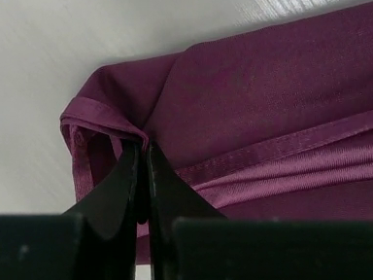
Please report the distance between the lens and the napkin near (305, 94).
Approximately 14.2 cm
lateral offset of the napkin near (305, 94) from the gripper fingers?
Right by 5.9 cm
